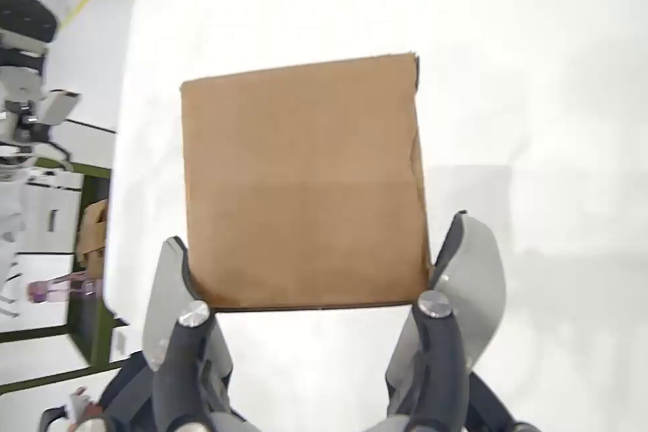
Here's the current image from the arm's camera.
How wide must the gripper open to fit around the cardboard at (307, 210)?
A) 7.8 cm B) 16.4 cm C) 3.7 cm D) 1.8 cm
A) 7.8 cm
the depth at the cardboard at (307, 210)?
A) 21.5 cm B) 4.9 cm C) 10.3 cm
C) 10.3 cm
